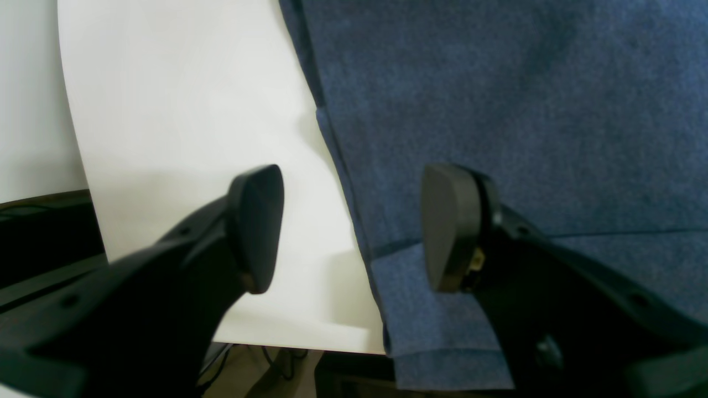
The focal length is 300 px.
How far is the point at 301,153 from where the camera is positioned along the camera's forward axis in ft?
0.720

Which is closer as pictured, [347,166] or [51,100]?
[347,166]

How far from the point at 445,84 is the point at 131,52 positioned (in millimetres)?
263

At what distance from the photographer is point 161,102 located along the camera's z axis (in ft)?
0.826

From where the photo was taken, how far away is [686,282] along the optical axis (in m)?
0.158

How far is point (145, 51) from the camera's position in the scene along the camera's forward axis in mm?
248

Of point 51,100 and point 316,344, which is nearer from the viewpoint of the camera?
point 316,344

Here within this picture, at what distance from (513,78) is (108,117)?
33.3cm

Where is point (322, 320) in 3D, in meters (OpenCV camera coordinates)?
(-0.030, 0.095, 0.239)

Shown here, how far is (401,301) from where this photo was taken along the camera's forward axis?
0.193 meters

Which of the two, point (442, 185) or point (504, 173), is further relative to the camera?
point (504, 173)

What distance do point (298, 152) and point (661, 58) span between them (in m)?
0.213

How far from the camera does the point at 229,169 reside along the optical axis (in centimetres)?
24.3

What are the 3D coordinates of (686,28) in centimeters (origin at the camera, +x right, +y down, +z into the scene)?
(16.1, -8.6, 14.4)

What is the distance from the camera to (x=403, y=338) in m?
0.193

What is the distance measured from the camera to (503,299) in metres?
0.080

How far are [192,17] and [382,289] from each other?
0.811ft
